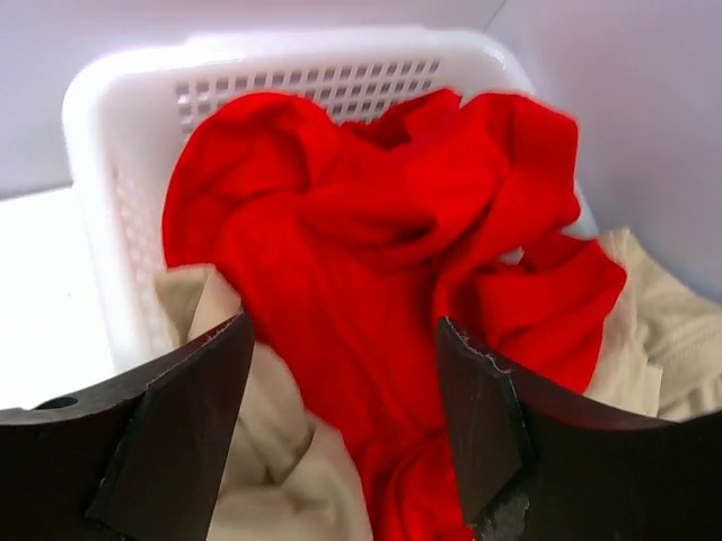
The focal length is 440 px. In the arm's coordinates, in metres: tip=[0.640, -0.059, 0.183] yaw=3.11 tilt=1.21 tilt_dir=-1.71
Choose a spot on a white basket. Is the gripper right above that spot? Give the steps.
White basket: at (124, 102)
Going straight down, the gripper lands at: (303, 357)
Gap right in the picture ≈ -0.096 m
Gap up in the picture ≈ 0.112 m
Picture right, in the arm's axes = (cos(yaw), sin(yaw)) = (cos(3.11), sin(3.11)) = (-1.000, 0.032)
Picture up, in the arm's axes = (-sin(yaw), cos(yaw)) = (-0.032, -1.000)
Move = gap right × picture right + gap up × picture up = -0.096 × (-1.000, 0.032) + 0.112 × (-0.032, -1.000) = (0.092, -0.115) m
New position = tip + move = (0.640, -0.059) + (0.092, -0.115) = (0.732, -0.174) m
Length of the move = √(0.092² + (-0.115)²) = 0.147 m
Lined up (within 0.02 m)? 0.147 ≥ 0.02, so no
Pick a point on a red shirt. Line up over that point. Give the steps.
Red shirt: at (361, 225)
Going straight down, the gripper lands at: (303, 357)
Gap right in the picture ≈ 0.020 m
Gap up in the picture ≈ 0.061 m
Picture right, in the arm's axes = (cos(yaw), sin(yaw)) = (cos(3.11), sin(3.11)) = (-1.000, 0.032)
Picture up, in the arm's axes = (-sin(yaw), cos(yaw)) = (-0.032, -1.000)
Move = gap right × picture right + gap up × picture up = 0.020 × (-1.000, 0.032) + 0.061 × (-0.032, -1.000) = (-0.022, -0.060) m
New position = tip + move = (0.640, -0.059) + (-0.022, -0.060) = (0.618, -0.119) m
Length of the move = √((-0.022)² + (-0.060)²) = 0.064 m
Already lined up (within 0.02 m)? 0.064 ≥ 0.02, so no
